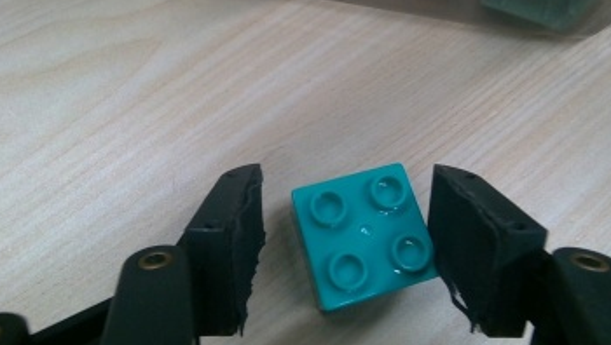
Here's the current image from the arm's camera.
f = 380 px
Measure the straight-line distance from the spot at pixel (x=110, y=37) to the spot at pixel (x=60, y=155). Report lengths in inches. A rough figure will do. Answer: Around 2 inches.
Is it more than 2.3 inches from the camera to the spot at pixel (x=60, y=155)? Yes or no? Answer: Yes.
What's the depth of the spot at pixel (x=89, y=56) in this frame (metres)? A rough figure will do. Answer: Around 0.13 metres.
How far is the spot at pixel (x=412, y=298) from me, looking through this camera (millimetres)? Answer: Around 110 millimetres.
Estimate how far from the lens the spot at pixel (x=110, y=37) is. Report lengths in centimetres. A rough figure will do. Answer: Around 14 centimetres.
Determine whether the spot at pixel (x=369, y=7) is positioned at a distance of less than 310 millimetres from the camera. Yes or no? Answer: Yes.
